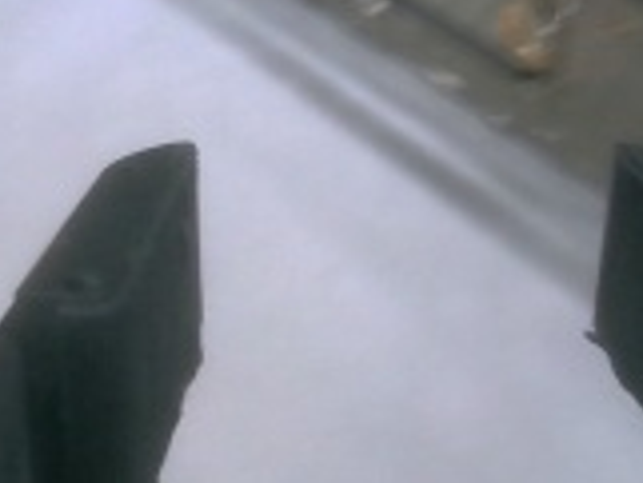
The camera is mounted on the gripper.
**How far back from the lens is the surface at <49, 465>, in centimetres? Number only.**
7.2

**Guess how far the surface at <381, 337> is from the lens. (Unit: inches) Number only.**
7.9

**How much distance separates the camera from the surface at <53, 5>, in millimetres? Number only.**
255

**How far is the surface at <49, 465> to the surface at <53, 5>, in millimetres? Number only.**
212

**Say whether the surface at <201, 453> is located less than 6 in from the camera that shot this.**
nope

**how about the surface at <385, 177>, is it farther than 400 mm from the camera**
nope

